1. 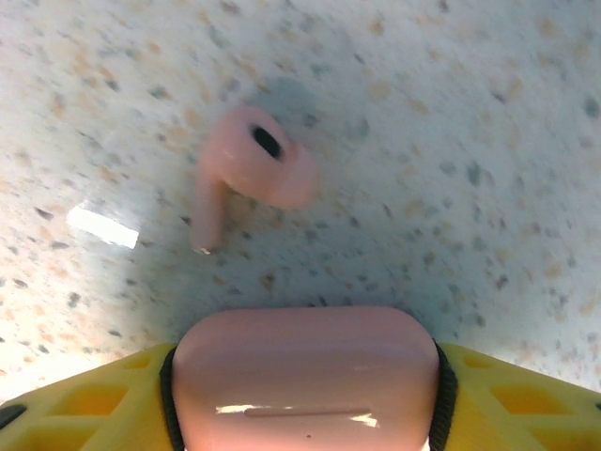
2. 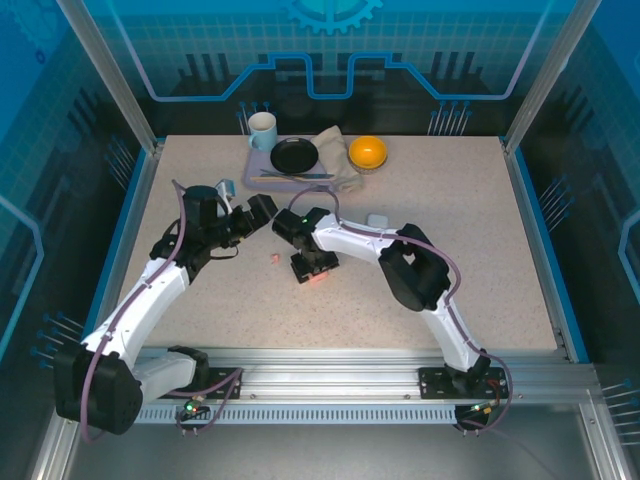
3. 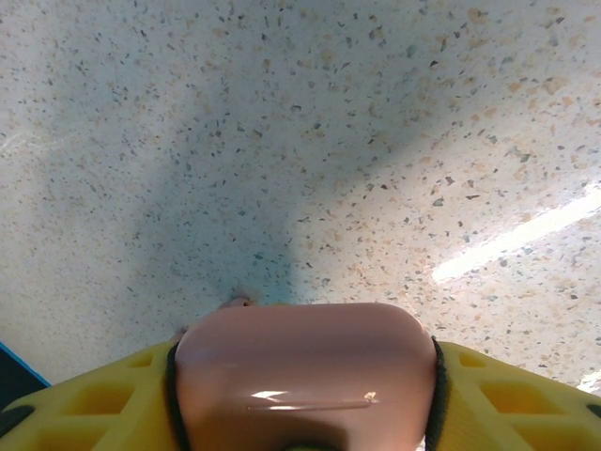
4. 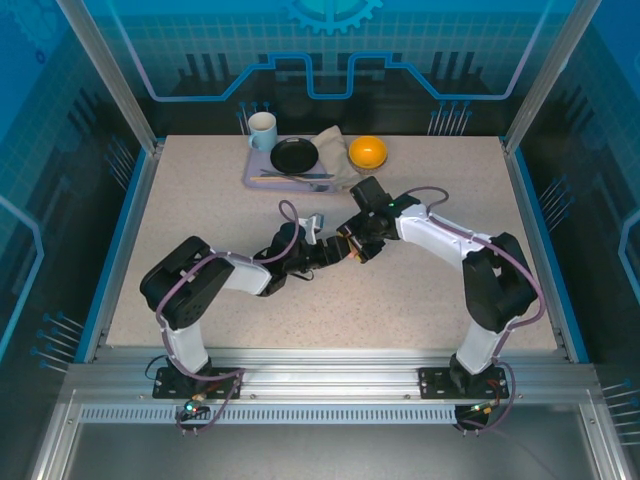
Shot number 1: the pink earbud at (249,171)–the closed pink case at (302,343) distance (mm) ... 37
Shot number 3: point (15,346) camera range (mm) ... 500
